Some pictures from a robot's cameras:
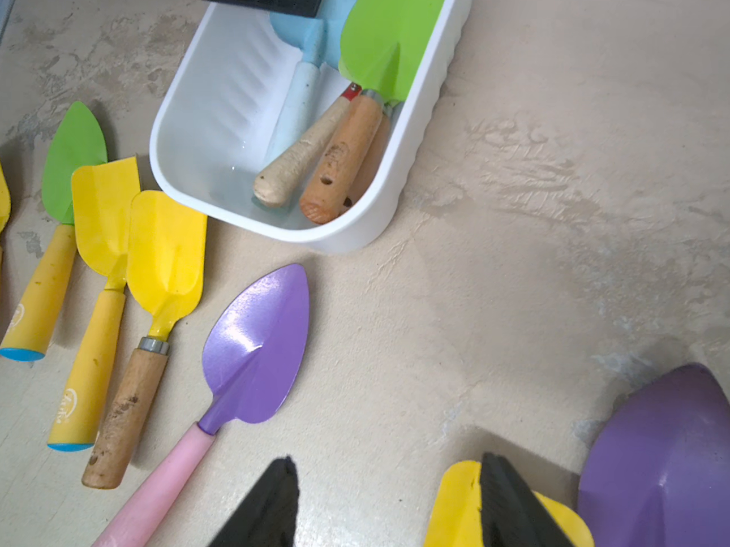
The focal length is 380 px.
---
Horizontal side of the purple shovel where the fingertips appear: right
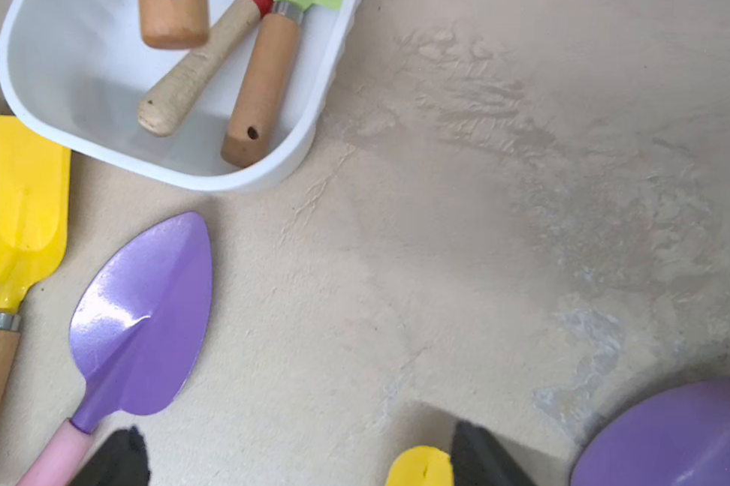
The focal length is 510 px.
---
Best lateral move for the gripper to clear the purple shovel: left.
